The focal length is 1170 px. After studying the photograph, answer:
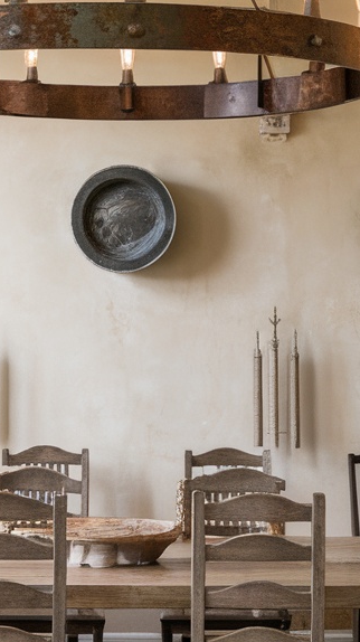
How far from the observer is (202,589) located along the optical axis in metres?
3.45

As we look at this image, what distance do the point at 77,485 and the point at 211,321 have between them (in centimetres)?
136

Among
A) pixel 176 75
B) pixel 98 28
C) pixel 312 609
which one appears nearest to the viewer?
pixel 98 28

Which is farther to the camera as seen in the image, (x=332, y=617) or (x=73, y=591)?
(x=332, y=617)

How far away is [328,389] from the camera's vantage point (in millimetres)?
5792

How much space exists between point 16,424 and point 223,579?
2129 mm

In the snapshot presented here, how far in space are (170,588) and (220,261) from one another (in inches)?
96.8

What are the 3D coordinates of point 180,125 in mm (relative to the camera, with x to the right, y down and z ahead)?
(3, -969, 5783)

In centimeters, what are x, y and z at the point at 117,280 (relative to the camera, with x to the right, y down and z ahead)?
(-30, -20, 573)

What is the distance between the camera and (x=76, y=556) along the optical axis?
3.94 metres

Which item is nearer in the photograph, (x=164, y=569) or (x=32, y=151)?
(x=164, y=569)

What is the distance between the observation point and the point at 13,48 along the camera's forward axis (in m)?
2.67

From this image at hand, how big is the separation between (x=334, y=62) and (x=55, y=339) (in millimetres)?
3092

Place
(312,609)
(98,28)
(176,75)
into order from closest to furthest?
(98,28), (312,609), (176,75)

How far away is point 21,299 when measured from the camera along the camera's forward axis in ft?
18.8

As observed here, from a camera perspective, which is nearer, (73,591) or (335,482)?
(73,591)

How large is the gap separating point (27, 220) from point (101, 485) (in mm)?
1339

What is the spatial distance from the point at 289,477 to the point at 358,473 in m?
0.35

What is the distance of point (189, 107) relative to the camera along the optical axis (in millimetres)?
3793

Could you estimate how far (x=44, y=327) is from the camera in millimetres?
5720

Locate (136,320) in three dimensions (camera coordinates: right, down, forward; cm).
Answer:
(-21, 0, 574)

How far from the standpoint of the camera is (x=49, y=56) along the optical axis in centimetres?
564

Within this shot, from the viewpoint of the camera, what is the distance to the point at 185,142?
5.77 meters
